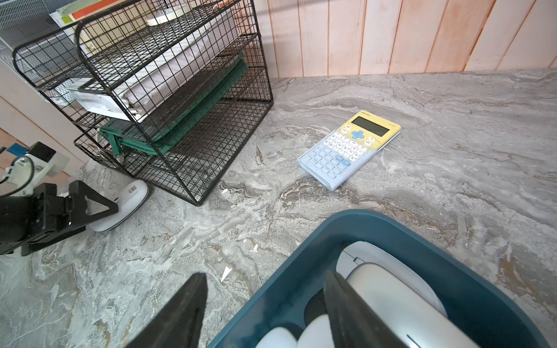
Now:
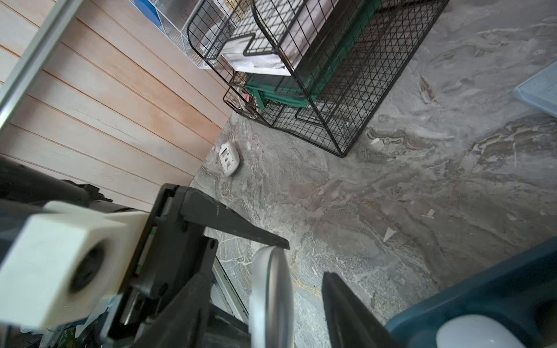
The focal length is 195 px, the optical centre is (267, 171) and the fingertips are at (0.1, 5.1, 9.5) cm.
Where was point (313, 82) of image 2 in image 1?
[170, 134]
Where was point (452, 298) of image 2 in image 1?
[247, 309]
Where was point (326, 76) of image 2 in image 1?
[183, 131]
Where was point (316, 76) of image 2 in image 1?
[172, 129]
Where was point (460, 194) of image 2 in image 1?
[273, 230]
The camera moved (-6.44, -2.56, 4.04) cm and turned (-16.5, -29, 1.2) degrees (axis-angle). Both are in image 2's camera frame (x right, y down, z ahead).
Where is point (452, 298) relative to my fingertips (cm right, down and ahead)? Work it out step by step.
In image 1: (247, 309)
Lens distortion: small
With the camera's turn undone = (247, 309) rotated by (16.5, 29, -1.2) degrees = (349, 243)
Disparity in x = 349 - 452 = -103 px
Pixels from centre = 349 - 267 = 82 px
Depth = (focal length * move right - pixels from centre * move ahead) / disparity = (195 * (-6.44) - 82 * 4.04) / (-103) = (-1255.8 - 331.28) / (-103) = -1587.08 / (-103) = 15.4 cm
Right of the camera: about 14.7 cm
Down from the camera: about 9.4 cm
Offset = (right, down, depth) - fingertips = (14.7, 9.4, 15.4) - (0.1, 5.1, 9.5) = (14.6, 4.3, 5.9) cm
Between the fingers? no
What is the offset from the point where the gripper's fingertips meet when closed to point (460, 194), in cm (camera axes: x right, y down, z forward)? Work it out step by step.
In image 1: (273, 230)
Lens distortion: small
With the camera's turn undone = (273, 230) rotated by (16.5, 29, -1.2) degrees = (382, 174)
Disparity in x = 382 - 460 = -78 px
Pixels from centre = 382 - 267 = 115 px
Depth = (focal length * move right - pixels from centre * move ahead) / disparity = (195 * (-6.44) - 115 * 4.04) / (-78) = (-1255.8 - 464.6) / (-78) = -1720.4 / (-78) = 22.1 cm
Right of the camera: about 22.0 cm
Down from the camera: about 2.5 cm
Offset = (right, down, depth) - fingertips = (22.0, 2.5, 22.1) - (0.1, 5.1, 9.5) = (21.9, -2.6, 12.6) cm
Between the fingers? no
